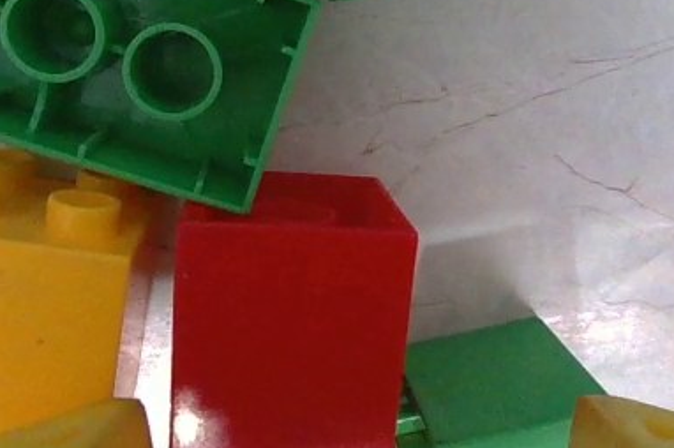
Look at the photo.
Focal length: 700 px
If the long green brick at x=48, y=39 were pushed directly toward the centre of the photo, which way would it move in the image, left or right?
right

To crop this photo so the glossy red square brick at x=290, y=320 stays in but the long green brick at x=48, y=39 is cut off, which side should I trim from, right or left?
left

